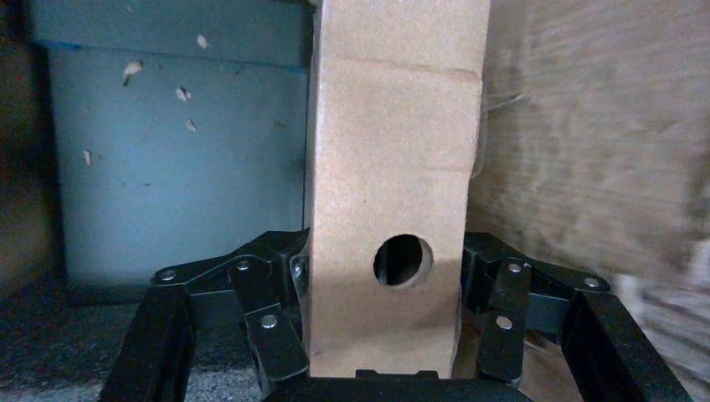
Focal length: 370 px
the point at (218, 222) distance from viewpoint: 28 centimeters
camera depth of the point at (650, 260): 10 centimeters
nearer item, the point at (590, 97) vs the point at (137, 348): The point at (137, 348)
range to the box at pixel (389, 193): 12 centimeters
